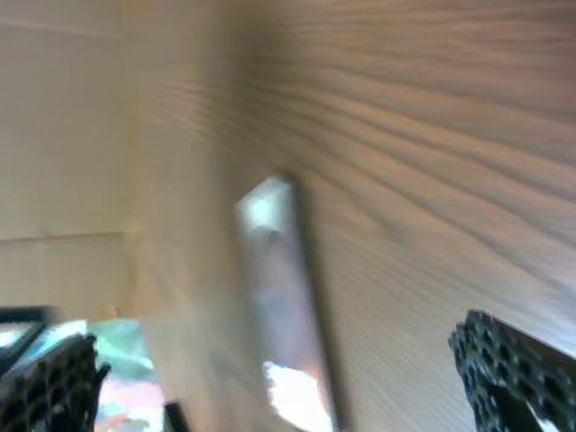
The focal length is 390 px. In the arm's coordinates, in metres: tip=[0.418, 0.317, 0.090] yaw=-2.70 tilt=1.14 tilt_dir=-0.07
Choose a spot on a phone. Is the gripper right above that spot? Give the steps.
Phone: pixel (295, 371)
Where the gripper would land: (497, 316)
Error right in the picture ≈ -0.125 m
Error up in the picture ≈ -0.059 m
Picture right, in the arm's axes = (cos(yaw), sin(yaw)) = (cos(-2.70), sin(-2.70)) = (-0.904, -0.427)
Picture up, in the arm's axes = (-sin(yaw), cos(yaw)) = (0.427, -0.904)
Move = error right × picture right + error up × picture up = -0.125 × (-0.904, -0.427) + (-0.059) × (0.427, -0.904) = (0.088, 0.107) m
New position = tip + move = (0.418, 0.317) + (0.088, 0.107) = (0.506, 0.424) m
Distance to move = √(0.088² + 0.107²) = 0.139 m
Lined up (within 0.02 m)? 0.139 ≥ 0.02, so no
